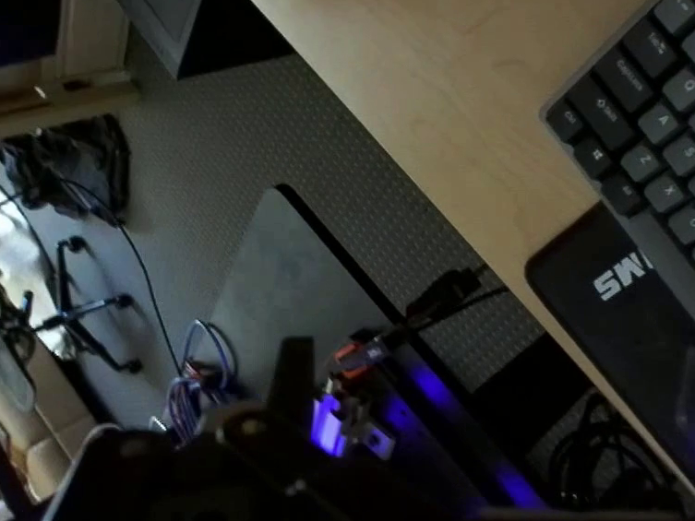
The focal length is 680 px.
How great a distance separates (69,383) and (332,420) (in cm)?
380.4

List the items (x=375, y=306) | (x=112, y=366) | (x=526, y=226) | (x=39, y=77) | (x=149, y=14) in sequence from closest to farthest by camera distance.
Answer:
1. (x=526, y=226)
2. (x=375, y=306)
3. (x=149, y=14)
4. (x=39, y=77)
5. (x=112, y=366)

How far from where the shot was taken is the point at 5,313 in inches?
127.61

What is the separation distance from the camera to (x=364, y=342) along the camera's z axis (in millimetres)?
601

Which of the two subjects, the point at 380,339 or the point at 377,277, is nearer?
the point at 380,339

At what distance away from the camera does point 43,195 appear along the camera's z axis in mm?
3043

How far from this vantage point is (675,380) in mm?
383

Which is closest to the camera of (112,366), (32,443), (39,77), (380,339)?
(380,339)

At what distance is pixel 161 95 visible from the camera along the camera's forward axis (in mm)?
2151

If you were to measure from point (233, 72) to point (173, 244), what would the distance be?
2.721 feet

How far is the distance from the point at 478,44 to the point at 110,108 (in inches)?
81.05

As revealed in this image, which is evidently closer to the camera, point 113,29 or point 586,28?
point 586,28

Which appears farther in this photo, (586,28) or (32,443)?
(32,443)

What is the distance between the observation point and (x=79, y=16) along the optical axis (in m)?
2.061

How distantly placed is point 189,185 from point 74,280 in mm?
1489

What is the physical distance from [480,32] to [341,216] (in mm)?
1350

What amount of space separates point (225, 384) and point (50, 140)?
7.419 ft

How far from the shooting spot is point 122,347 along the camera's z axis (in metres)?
3.266

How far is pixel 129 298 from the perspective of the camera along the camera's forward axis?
117.68 inches

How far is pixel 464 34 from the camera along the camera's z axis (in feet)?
1.324

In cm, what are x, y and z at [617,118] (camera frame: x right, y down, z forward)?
(13.1, -6.9, 32.4)

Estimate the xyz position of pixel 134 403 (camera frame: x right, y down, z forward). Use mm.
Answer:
(-1071, 723, 3440)

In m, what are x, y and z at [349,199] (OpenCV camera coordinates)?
(0.005, -0.151, 1.694)
